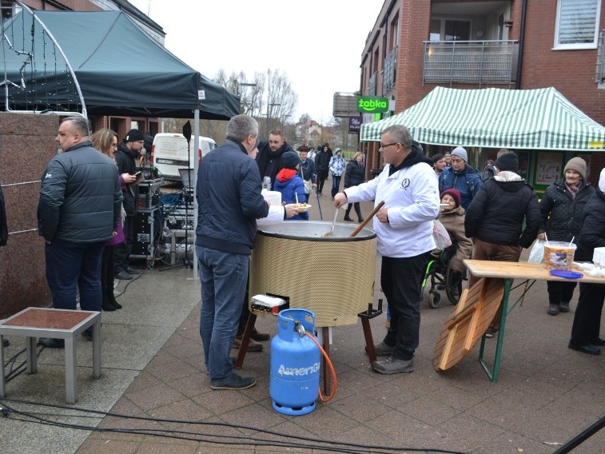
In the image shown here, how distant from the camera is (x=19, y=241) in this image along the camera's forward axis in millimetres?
5873

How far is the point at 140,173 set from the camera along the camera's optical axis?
24.2 feet

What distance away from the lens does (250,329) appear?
475 centimetres

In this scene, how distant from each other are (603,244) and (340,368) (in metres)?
2.77

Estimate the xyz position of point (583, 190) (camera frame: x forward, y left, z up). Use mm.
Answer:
(6847, -3302, 427)

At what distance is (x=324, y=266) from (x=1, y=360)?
2.31 m

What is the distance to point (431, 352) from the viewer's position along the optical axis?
5.45m

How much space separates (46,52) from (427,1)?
1275 cm

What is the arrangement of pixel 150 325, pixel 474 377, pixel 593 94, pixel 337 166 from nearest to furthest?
pixel 474 377 → pixel 150 325 → pixel 593 94 → pixel 337 166

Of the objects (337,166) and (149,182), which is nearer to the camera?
(149,182)

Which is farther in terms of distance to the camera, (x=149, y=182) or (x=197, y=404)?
(x=149, y=182)

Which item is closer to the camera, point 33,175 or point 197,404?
point 197,404

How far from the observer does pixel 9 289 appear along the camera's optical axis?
18.9 ft

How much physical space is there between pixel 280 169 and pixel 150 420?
3406mm

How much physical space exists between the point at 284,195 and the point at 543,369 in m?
3.06

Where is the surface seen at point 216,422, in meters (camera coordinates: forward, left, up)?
(3.89, 0.57, -1.30)

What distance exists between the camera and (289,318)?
3989 mm

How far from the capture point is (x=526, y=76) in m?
16.8

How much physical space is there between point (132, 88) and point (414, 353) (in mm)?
4668

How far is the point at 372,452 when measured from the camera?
11.8ft

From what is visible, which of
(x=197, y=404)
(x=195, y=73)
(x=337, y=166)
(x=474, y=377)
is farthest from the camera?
(x=337, y=166)

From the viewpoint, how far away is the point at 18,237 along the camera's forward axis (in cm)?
585

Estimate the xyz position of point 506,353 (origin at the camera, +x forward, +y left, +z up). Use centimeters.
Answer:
(555, -194, -121)
